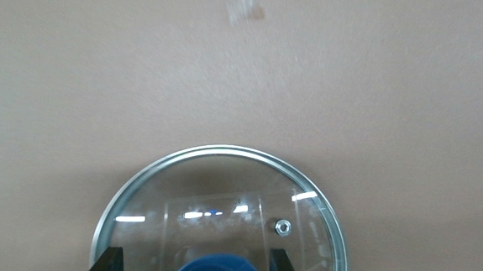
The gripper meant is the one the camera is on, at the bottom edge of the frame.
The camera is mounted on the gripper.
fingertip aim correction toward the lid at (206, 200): Right by 0.3 cm; up by 1.5 cm.
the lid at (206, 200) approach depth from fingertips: 5.6 cm.
